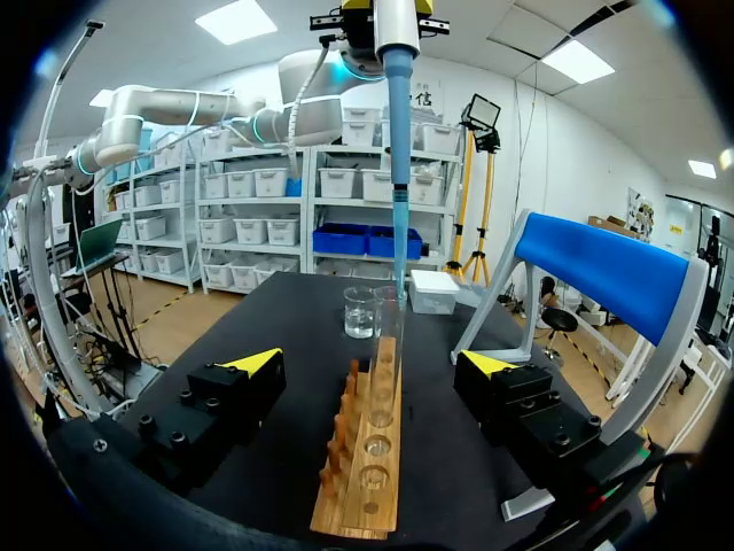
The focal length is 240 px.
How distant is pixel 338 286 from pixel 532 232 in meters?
0.53

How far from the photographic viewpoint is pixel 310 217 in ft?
6.03

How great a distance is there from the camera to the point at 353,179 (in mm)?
1856

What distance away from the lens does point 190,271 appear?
6.896 ft

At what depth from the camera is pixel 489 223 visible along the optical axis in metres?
2.30

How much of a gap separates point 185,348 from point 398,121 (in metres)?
1.90

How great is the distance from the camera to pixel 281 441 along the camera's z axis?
8.52 inches

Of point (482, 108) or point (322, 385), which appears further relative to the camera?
point (482, 108)

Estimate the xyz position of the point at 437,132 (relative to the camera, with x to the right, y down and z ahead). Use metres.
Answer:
(0.498, -1.034, 1.586)

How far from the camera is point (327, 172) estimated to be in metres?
1.74

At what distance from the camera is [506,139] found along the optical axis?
6.598 ft

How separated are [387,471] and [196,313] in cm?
225.9

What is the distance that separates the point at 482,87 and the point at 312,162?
6.521 feet

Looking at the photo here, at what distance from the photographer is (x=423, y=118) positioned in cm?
200.4

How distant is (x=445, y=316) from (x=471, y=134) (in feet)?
5.14

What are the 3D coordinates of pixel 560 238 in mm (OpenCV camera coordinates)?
(221, -36, 219)

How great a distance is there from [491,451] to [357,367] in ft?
0.68

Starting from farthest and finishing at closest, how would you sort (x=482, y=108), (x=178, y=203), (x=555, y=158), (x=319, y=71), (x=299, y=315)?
1. (x=555, y=158)
2. (x=178, y=203)
3. (x=482, y=108)
4. (x=299, y=315)
5. (x=319, y=71)

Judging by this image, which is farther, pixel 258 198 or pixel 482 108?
pixel 258 198

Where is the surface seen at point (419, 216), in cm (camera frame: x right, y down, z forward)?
(46.8, -52.0, 233.5)

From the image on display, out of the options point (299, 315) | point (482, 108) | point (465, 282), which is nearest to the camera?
point (299, 315)

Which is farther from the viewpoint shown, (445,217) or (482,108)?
(445,217)

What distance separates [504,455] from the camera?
0.19 m
